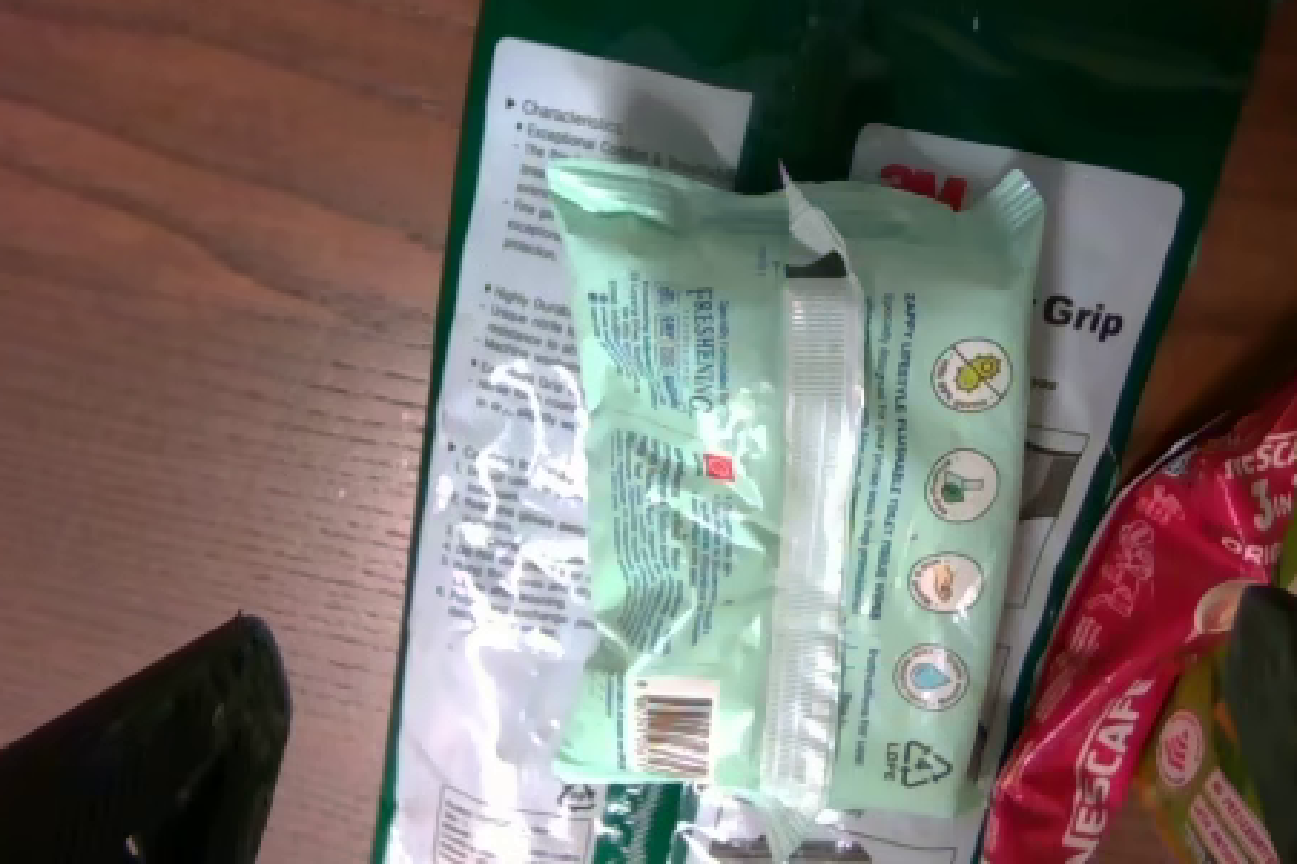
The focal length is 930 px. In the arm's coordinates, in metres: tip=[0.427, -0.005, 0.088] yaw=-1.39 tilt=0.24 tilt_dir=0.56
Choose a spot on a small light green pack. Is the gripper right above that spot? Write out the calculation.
Small light green pack: at (804, 317)
Going straight down, the gripper lands at: (768, 483)
Gap right in the image ≈ 0.005 m
Gap up in the image ≈ 0.029 m
Image right, in the arm's axes = (cos(yaw), sin(yaw)) = (cos(-1.39), sin(-1.39)) = (0.180, -0.984)
Image up, in the arm's axes = (-sin(yaw), cos(yaw)) = (0.984, 0.180)
Move = gap right · image right + gap up · image up = 0.005 · (0.180, -0.984) + 0.029 · (0.984, 0.180) = (0.029, 0.000) m
Target = tip + move = (0.427, -0.005) + (0.029, 0.000) = (0.456, -0.005) m
Length of the move = √(0.029² + 0.000²) = 0.029 m
Lined up (within 0.02 m)? 0.029 ≥ 0.02, so no
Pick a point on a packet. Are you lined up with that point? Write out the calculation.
Packet: at (1192, 529)
Going straight down, the gripper lands at: (768, 483)
Gap right in the image ≈ 0.077 m
Gap up in the image ≈ -0.014 m
Image right, in the arm's axes = (cos(yaw), sin(yaw)) = (cos(-1.39), sin(-1.39)) = (0.180, -0.984)
Image up, in the arm's axes = (-sin(yaw), cos(yaw)) = (0.984, 0.180)
Move = gap right · image right + gap up · image up = 0.077 · (0.180, -0.984) + (-0.014) · (0.984, 0.180) = (0.000, -0.078) m
Target = tip + move = (0.427, -0.005) + (0.000, -0.078) = (0.427, -0.083) m
Length of the move = √(0.000² + (-0.078)²) = 0.078 m
Lined up (within 0.02 m)? 0.078 ≥ 0.02, so no
